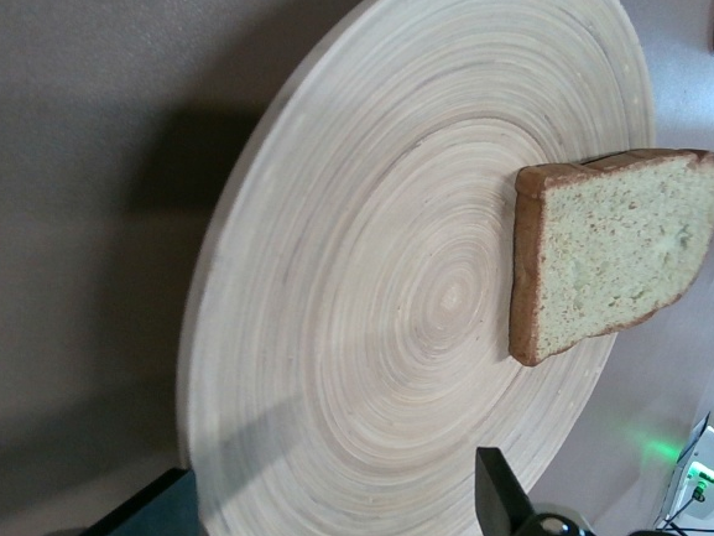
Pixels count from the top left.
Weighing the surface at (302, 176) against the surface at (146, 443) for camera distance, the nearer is the surface at (302, 176).
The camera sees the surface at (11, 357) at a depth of 132 millimeters.
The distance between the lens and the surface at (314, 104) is 131 millimeters.
